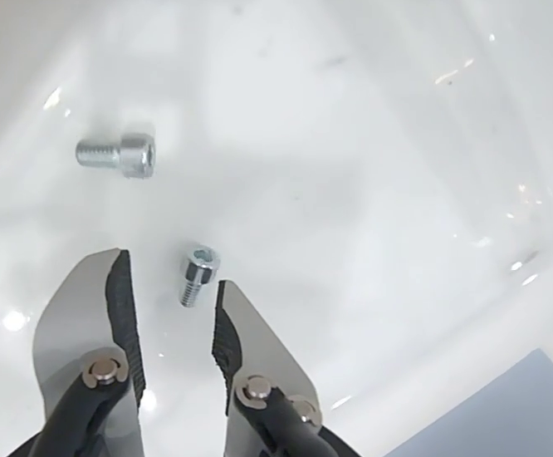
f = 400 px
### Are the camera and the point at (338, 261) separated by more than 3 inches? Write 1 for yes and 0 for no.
1

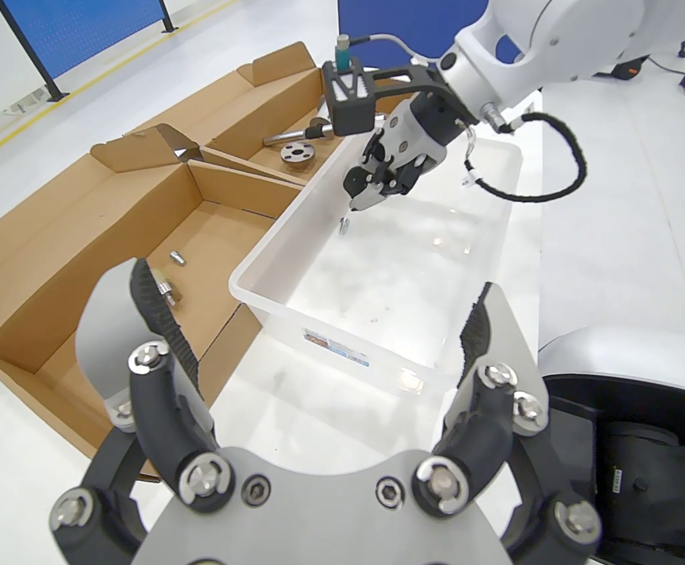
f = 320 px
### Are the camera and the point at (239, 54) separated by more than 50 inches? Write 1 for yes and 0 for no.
1

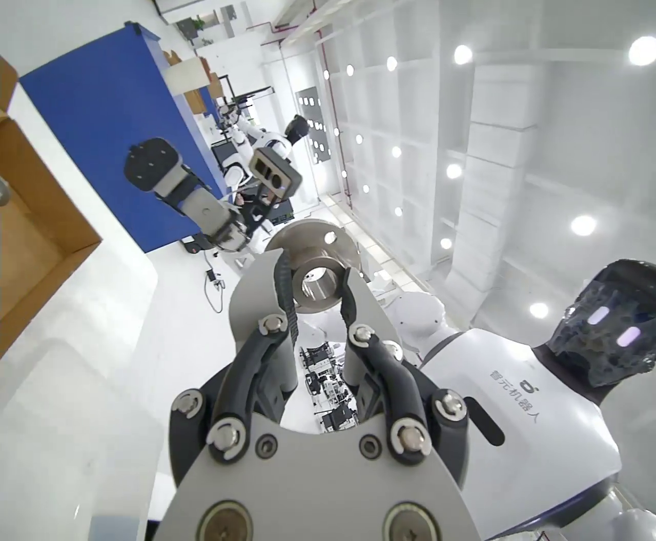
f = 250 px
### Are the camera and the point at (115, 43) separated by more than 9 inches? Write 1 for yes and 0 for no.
1

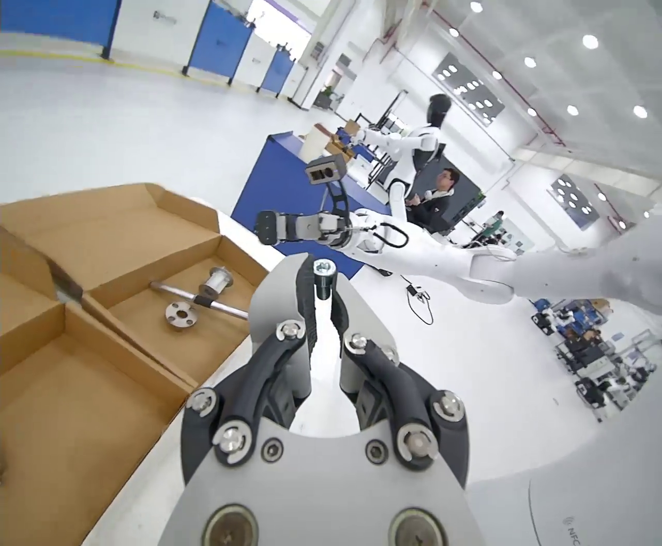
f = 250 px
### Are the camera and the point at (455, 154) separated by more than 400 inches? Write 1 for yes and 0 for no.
0

